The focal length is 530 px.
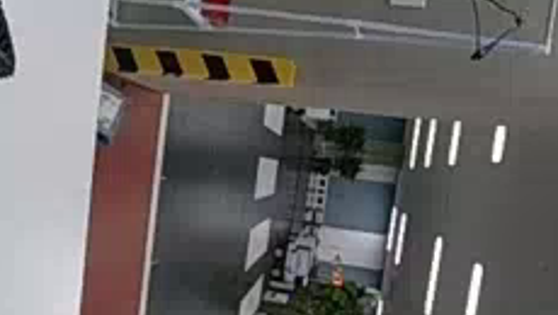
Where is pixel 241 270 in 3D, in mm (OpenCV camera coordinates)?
(-466, 1375, 6313)

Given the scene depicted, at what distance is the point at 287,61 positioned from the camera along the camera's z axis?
1978mm

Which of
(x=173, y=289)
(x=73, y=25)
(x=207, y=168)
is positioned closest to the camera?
(x=73, y=25)

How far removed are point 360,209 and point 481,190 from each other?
741.5cm

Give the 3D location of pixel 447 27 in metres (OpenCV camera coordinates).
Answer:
(0.570, -0.442, 1.917)

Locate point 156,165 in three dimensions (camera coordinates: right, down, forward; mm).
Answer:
(-707, 49, 2969)

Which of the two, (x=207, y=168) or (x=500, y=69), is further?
(x=207, y=168)

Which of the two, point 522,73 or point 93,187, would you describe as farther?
point 93,187

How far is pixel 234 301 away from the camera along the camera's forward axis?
607.9 cm

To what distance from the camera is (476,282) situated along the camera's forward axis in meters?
5.933

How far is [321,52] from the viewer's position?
1.963 metres

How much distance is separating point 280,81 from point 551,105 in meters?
0.943

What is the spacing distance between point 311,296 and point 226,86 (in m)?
7.484

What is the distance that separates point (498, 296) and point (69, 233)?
217.91 inches

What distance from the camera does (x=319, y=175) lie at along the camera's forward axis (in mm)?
13995

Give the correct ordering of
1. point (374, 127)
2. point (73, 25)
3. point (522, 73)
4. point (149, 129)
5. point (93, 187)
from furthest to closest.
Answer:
point (374, 127)
point (149, 129)
point (93, 187)
point (522, 73)
point (73, 25)

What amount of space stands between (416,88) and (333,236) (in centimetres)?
1223.9

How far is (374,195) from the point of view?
1384.4 centimetres

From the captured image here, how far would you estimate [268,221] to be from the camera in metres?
7.974

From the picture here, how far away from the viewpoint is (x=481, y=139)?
692.4 centimetres

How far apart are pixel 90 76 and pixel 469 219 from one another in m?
6.918

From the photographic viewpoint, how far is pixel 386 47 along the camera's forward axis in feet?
6.342

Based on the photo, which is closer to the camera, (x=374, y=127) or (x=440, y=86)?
(x=440, y=86)
